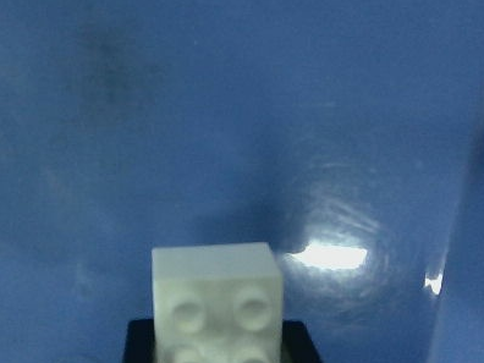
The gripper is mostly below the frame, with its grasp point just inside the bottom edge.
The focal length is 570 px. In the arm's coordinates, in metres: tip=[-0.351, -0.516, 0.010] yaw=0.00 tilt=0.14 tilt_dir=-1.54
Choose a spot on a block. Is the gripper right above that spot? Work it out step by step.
Block: pixel (216, 293)
Going straight down, the gripper lands at: (221, 349)
Offset right in the image ≈ -0.002 m
Offset up in the image ≈ 0.023 m
Image right, in the arm's axes = (cos(yaw), sin(yaw)) = (cos(0.00), sin(0.00)) = (1.000, 0.000)
Image up, in the arm's axes = (-sin(yaw), cos(yaw)) = (0.000, 1.000)
Move = offset right · image right + offset up · image up = -0.002 · (1.000, 0.000) + 0.023 · (0.000, 1.000) = (-0.002, 0.023) m
Target = tip + move = (-0.351, -0.516) + (-0.002, 0.023) = (-0.353, -0.493) m
Length of the move = √((-0.002)² + 0.023²) = 0.023 m
Lined up (within 0.02 m)? 0.023 ≥ 0.02, so no
